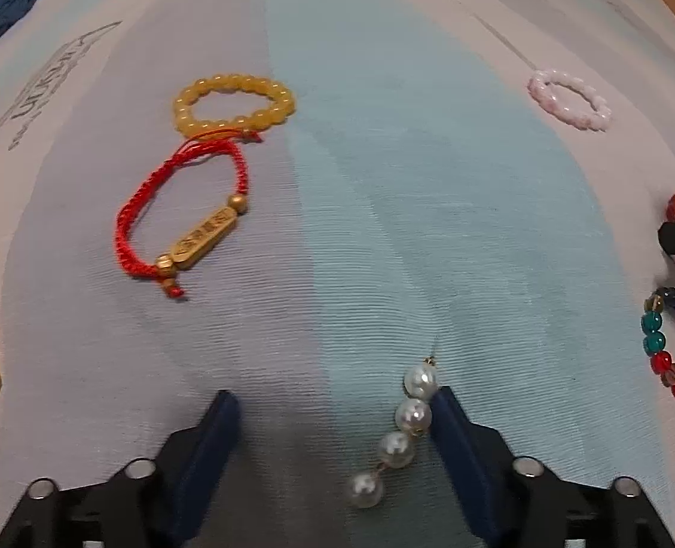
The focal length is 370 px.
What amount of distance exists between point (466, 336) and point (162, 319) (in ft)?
0.345

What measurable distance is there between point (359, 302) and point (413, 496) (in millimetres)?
66

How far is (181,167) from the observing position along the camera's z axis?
152 millimetres

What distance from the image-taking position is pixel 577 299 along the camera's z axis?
0.418 ft

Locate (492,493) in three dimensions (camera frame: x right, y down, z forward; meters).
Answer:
(0.034, 0.047, 0.064)

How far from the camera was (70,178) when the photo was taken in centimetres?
15.5

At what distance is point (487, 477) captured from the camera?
6.9cm

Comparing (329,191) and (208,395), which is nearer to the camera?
(208,395)

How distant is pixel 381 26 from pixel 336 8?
0.202ft

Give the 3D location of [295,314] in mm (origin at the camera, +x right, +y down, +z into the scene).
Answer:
(-14, 13, 120)

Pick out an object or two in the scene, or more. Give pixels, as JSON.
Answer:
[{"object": "pearl strand", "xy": [399, 434]}, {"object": "red cord bracelet", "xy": [185, 221]}, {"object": "yellow bead bracelet", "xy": [234, 105]}]

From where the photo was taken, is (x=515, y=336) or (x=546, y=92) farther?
(x=546, y=92)

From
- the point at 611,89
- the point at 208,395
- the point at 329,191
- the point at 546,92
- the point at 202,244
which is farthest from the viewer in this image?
the point at 611,89

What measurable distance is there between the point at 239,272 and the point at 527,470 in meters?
0.108

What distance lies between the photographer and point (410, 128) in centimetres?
17.0

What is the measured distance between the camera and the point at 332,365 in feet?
0.370

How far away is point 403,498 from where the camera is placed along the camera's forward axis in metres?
0.094

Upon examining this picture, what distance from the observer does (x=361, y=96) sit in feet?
0.603
